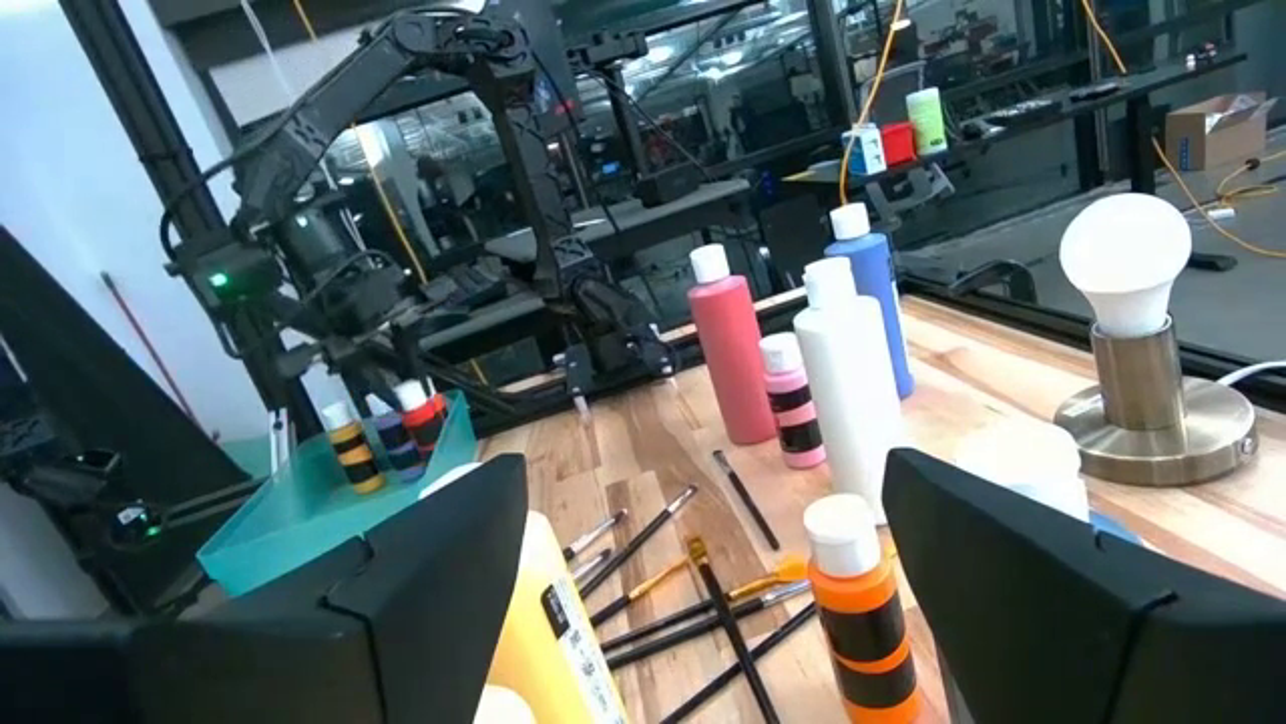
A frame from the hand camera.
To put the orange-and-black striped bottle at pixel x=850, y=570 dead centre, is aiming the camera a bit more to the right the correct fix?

Yes

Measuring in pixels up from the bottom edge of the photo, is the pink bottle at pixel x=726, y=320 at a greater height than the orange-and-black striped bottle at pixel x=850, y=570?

Yes

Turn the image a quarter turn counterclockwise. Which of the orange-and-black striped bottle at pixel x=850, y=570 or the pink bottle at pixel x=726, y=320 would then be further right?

The orange-and-black striped bottle

